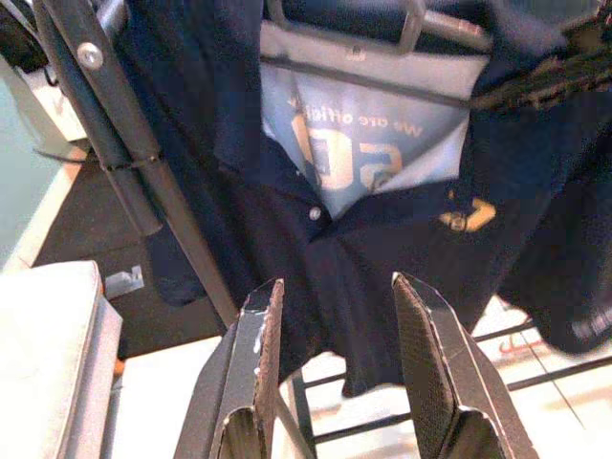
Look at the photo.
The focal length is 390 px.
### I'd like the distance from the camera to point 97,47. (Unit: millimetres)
189 millimetres from the camera.

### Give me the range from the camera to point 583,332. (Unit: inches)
14.8 inches.

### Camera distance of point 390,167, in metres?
I'd estimate 0.306 metres.

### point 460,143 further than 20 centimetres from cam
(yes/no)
Yes

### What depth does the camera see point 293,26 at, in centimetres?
22.4 centimetres.

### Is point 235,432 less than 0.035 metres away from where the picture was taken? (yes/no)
No

